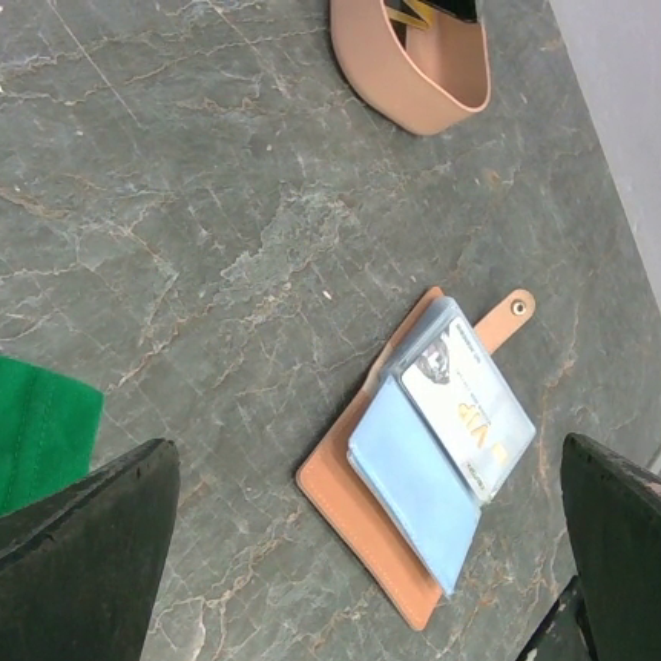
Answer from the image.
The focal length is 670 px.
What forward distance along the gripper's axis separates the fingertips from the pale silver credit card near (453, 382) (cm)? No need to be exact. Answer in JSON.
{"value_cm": 13}
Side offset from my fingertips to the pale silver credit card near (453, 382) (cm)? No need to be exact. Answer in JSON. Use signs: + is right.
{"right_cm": 4}
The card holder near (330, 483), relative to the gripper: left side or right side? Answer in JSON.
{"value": "left"}
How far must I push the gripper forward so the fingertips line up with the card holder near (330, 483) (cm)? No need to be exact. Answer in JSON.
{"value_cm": 7}
